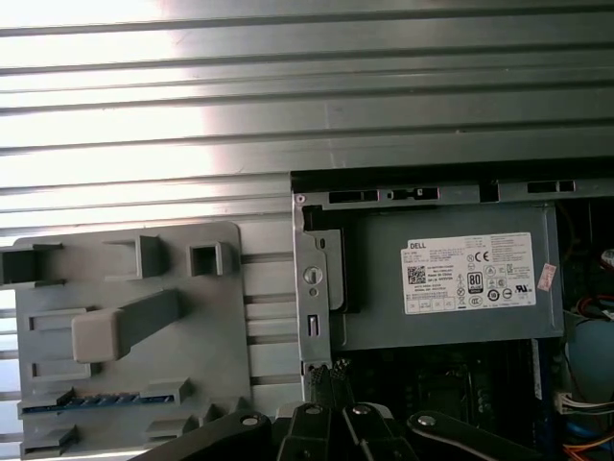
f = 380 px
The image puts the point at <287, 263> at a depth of 374 millimetres.
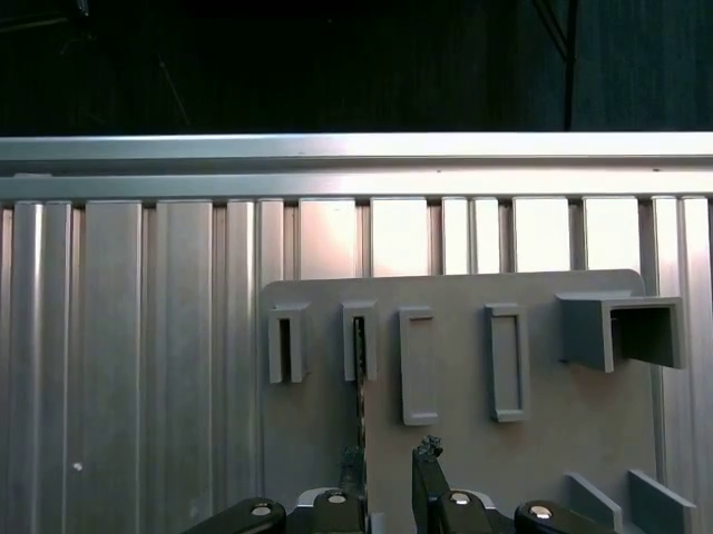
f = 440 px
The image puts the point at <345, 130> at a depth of 1059 millimetres.
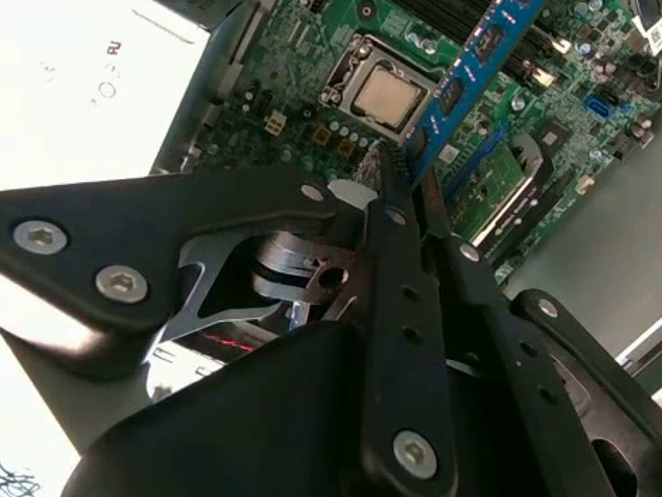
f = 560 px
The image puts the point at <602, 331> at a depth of 318 millimetres.
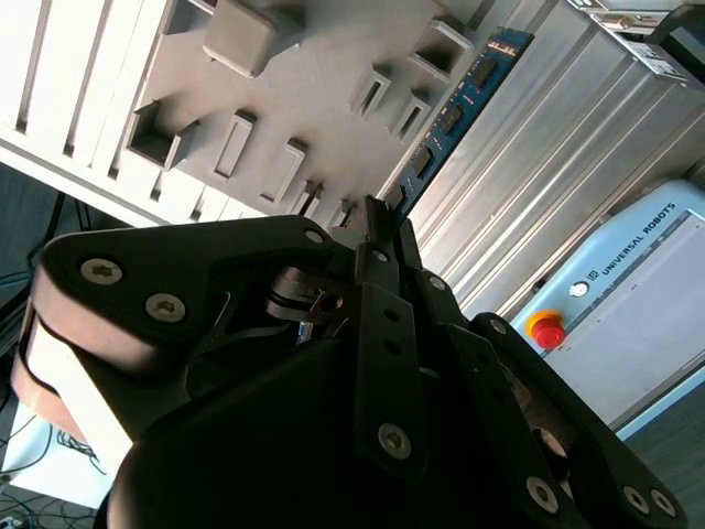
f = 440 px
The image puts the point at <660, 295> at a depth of 419 millimetres.
